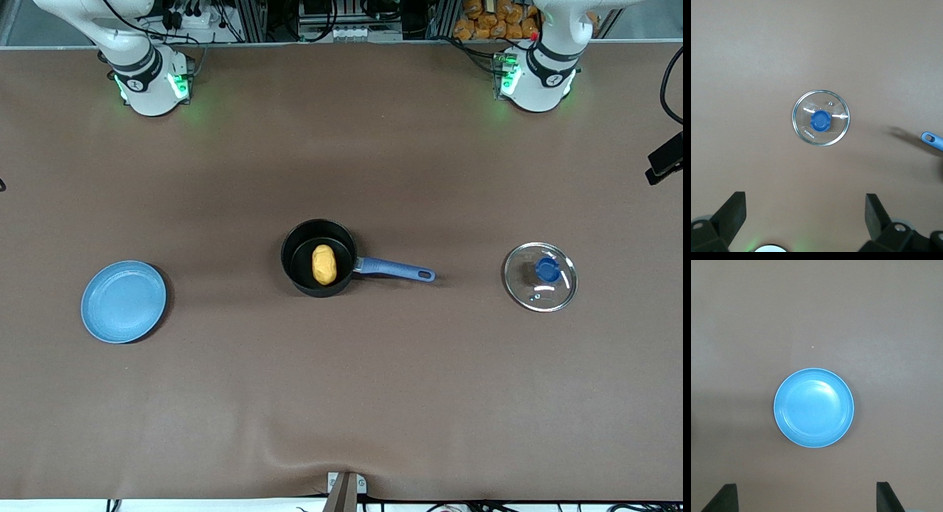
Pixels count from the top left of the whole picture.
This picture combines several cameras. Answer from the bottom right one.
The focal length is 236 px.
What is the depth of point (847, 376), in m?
0.590
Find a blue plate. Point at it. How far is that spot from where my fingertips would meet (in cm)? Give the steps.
Where the fingertips would meet: pixel (807, 486), depth ≈ 16.4 cm
Blue plate: pixel (813, 408), depth ≈ 59.3 cm
Forward = object depth - fingertip depth = 59.3 - 16.4 = 42.9 cm
Right of the fingertips ≈ -1.2 cm
Down from the fingertips ≈ -4.0 cm
Total distance = √(forward² + right² + down²) = √(42.9² + (-1.2)² + (-4.0)²) = 43.1 cm
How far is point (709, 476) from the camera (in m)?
0.626
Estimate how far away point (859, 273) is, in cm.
56.9
